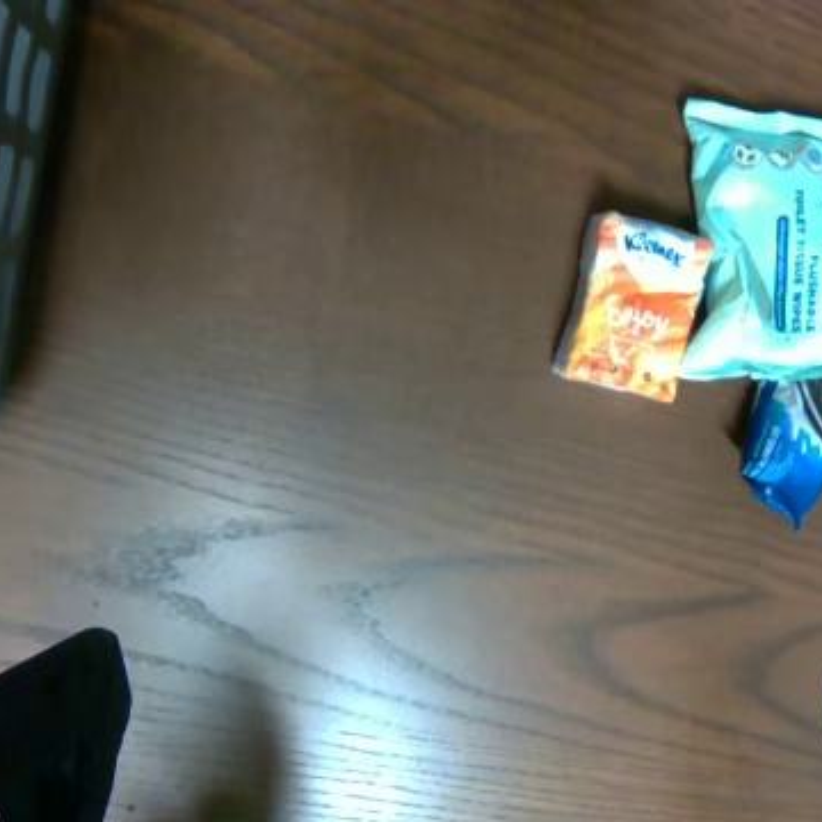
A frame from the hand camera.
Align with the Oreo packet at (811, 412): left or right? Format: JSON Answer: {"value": "right"}
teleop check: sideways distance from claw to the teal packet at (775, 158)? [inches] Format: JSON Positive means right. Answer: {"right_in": 5}
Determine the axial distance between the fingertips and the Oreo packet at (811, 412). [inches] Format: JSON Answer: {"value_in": 9}
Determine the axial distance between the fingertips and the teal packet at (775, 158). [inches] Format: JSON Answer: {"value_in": 10}
